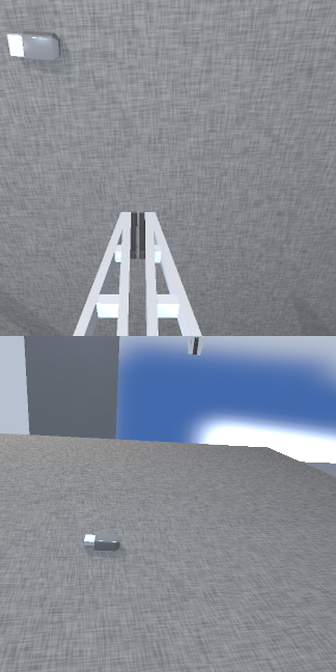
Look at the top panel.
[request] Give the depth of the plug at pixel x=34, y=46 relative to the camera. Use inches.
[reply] Approximately 13.2 in
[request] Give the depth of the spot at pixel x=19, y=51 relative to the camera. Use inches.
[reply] Approximately 13.4 in
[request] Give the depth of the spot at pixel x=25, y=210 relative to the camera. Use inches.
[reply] Approximately 19.0 in
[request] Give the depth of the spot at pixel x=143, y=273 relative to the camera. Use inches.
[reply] Approximately 23.3 in
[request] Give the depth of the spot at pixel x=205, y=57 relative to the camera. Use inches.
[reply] Approximately 14.9 in
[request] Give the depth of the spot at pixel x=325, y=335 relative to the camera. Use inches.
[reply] Approximately 30.1 in
